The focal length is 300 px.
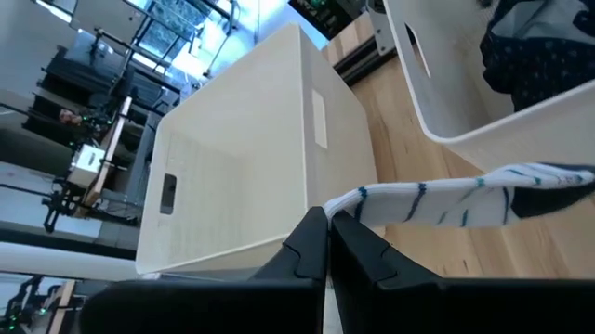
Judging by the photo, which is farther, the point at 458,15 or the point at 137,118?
the point at 137,118

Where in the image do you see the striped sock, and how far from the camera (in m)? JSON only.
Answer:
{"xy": [358, 199], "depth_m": 0.107}

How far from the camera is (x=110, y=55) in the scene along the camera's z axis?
374.2 cm

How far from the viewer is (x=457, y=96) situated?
327 mm

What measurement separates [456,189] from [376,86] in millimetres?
518

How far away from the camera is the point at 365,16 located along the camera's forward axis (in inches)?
26.60

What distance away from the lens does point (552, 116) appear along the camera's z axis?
0.589ft

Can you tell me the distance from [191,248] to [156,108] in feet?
12.403

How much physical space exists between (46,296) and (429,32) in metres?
3.281

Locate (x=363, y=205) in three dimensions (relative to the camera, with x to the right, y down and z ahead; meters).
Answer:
(0.023, 0.013, 0.109)

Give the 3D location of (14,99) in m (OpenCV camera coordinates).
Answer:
(-3.238, -0.796, 3.377)

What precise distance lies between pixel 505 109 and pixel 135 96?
163.72 inches

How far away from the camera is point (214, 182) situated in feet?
2.100

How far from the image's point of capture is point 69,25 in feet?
12.279

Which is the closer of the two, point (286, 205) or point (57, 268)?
point (286, 205)

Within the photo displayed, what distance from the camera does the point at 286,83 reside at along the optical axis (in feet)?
1.663

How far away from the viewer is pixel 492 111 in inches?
15.08

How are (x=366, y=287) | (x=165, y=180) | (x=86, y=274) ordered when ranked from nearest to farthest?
1. (x=366, y=287)
2. (x=165, y=180)
3. (x=86, y=274)
